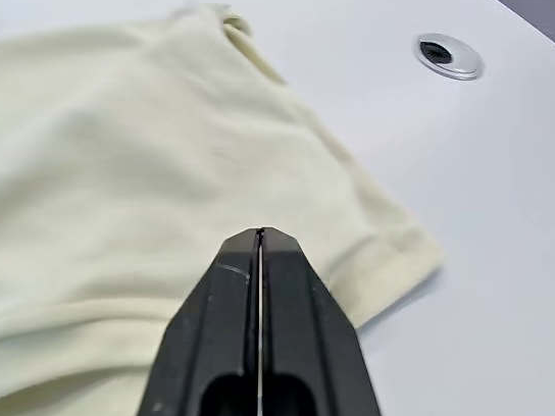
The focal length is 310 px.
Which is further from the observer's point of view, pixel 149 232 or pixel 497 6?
pixel 497 6

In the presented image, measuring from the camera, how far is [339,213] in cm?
15.3

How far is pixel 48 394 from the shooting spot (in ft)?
0.306

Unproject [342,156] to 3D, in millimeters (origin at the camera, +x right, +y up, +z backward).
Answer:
(36, 29, -175)

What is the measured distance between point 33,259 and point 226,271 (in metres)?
0.092

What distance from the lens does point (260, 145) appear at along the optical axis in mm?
170

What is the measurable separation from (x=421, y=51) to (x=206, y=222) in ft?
0.709

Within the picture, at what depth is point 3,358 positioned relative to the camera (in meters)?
0.093

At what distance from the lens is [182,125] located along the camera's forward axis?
163 millimetres

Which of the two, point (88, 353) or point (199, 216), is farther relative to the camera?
point (199, 216)

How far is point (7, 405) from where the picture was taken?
8.9 centimetres

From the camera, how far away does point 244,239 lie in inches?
3.36

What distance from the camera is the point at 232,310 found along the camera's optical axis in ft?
0.201

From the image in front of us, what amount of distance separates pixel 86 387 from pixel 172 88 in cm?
14.8

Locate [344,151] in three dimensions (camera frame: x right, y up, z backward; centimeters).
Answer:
(3.7, 3.1, -17.5)

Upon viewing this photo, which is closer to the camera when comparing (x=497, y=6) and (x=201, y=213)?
(x=201, y=213)

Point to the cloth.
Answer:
(121, 177)

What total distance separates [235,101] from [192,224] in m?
0.083
